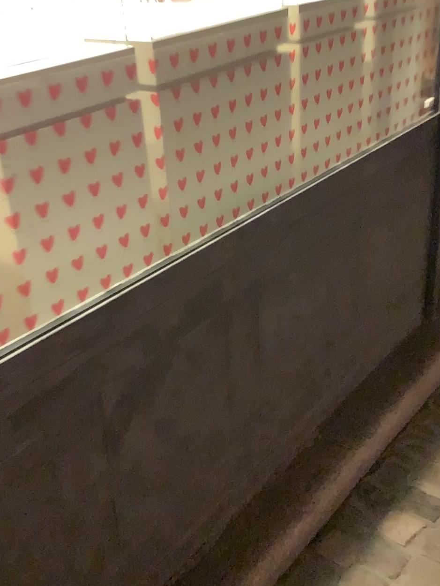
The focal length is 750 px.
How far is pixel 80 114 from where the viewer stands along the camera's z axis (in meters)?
1.36

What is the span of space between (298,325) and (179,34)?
72 cm

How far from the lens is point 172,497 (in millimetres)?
1551

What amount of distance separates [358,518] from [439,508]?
21 cm

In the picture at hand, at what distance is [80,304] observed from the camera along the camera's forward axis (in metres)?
1.24

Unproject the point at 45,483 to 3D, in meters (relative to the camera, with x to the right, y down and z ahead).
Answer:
(-0.28, 0.31, 1.22)

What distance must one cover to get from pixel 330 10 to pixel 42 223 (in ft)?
3.68

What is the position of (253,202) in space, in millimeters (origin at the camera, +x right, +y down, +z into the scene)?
(80, -220, 1812)

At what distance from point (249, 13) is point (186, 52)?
30 centimetres

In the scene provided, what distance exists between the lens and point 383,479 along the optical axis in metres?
1.97

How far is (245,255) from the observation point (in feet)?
5.04

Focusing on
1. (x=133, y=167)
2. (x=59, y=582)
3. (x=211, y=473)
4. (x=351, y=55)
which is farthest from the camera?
(x=351, y=55)

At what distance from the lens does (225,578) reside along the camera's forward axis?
5.24ft

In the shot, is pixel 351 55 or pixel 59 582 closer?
pixel 59 582

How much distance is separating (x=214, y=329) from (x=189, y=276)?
0.52 feet

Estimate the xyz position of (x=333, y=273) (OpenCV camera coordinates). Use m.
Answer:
(0.29, -0.05, 1.88)

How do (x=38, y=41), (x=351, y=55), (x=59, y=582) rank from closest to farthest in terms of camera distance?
(x=59, y=582) < (x=38, y=41) < (x=351, y=55)

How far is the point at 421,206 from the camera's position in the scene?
224 centimetres

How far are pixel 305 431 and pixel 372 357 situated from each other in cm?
40

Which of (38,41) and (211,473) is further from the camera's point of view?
(211,473)

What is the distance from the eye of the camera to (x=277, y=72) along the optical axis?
6.04 ft

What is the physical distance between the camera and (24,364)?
1109mm
